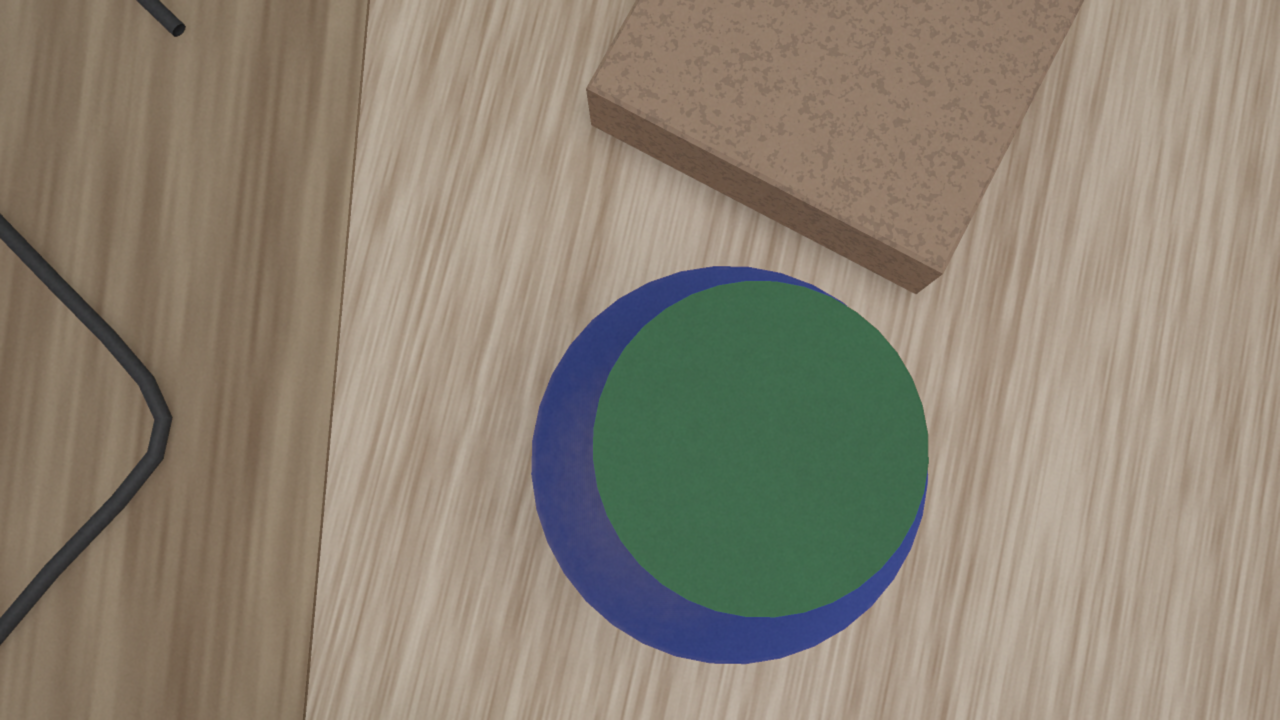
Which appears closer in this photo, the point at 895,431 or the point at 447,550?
the point at 895,431

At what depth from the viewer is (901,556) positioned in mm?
132

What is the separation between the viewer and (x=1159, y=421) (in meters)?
0.22

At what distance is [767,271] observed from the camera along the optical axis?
0.14 metres

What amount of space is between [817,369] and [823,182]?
0.360 ft

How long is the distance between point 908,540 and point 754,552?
0.132 ft

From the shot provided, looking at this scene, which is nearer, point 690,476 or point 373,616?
point 690,476

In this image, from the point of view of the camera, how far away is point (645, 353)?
0.10 m

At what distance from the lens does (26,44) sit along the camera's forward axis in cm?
22.8

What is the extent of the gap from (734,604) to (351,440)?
0.14 metres

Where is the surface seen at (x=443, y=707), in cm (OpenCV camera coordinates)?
(-3.8, 6.7, 21.3)

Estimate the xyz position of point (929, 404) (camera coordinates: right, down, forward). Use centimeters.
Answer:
(5.7, 0.9, 22.0)

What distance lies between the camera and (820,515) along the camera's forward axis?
98 mm

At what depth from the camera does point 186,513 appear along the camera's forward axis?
0.22 m

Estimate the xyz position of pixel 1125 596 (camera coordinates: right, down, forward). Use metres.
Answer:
(0.094, 0.046, 0.215)

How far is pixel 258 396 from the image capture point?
219mm

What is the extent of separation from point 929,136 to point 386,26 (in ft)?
0.37

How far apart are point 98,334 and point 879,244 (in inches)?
5.97

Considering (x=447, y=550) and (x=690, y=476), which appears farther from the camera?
(x=447, y=550)

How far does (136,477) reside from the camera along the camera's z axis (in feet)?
0.70

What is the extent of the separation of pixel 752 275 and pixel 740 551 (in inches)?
1.80
